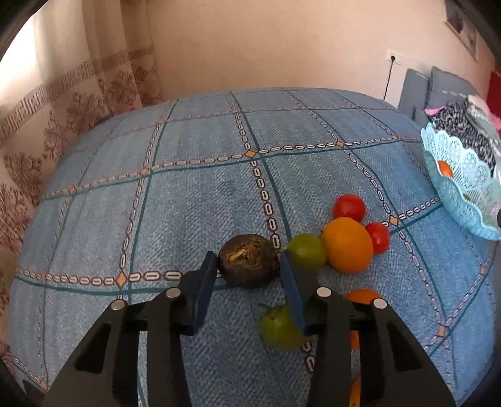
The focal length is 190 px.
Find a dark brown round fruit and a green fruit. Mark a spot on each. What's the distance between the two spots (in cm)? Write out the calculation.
Dark brown round fruit: pixel (248, 261), depth: about 11.3 cm
Green fruit: pixel (307, 252), depth: about 11.6 cm
Gap across the image: about 3.8 cm
Depth gap = 11.6 - 11.3 = 0.3 cm
Distance = sqrt(gap across the image^2 + depth gap^2) = sqrt(3.8^2 + 0.3^2) = 3.8 cm
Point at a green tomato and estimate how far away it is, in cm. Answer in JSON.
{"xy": [279, 327], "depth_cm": 8.8}
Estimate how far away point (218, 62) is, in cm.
78.9
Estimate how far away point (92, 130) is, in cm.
31.3
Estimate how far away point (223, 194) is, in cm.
17.8
